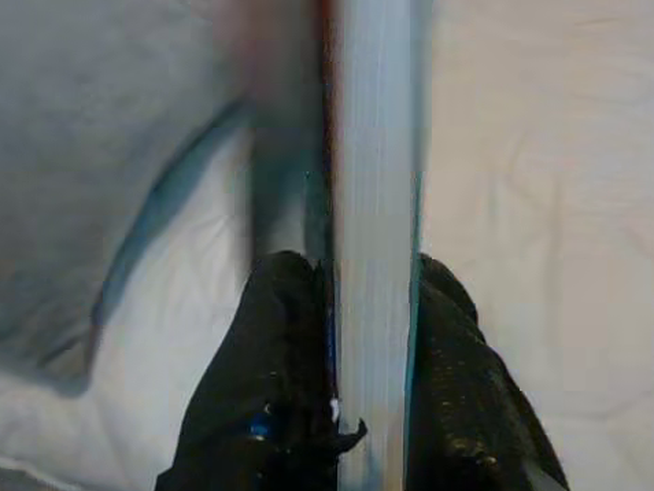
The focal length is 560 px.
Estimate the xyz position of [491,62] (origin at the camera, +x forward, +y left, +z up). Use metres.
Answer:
(0.515, -0.151, 0.168)

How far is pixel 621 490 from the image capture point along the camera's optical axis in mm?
260

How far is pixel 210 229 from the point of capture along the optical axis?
0.418 m

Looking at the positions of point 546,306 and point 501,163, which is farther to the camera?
point 501,163

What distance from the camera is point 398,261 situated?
0.066 meters

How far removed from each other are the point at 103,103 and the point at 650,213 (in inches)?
14.26

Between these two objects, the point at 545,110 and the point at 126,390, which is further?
the point at 545,110

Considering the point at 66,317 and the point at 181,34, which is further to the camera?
the point at 181,34

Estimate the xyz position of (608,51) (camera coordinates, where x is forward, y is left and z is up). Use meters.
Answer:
(0.491, -0.244, 0.169)

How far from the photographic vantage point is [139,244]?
418 mm

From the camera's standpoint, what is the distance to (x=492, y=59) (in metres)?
0.519

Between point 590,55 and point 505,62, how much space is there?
70 mm

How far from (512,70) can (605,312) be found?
0.879 feet

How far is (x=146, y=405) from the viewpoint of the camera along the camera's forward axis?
1.121ft

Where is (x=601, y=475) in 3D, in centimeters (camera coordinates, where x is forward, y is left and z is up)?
(26.5, -12.6, -10.6)

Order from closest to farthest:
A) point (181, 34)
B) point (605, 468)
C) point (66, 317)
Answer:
point (605, 468) → point (66, 317) → point (181, 34)

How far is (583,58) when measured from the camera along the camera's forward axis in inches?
19.36

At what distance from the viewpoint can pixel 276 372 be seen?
2.56 inches

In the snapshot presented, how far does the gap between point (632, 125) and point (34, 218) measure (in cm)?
41.5

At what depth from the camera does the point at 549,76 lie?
0.483m

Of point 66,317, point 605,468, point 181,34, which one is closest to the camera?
point 605,468

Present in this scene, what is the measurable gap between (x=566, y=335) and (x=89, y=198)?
11.69 inches

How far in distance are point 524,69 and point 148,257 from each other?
360 mm
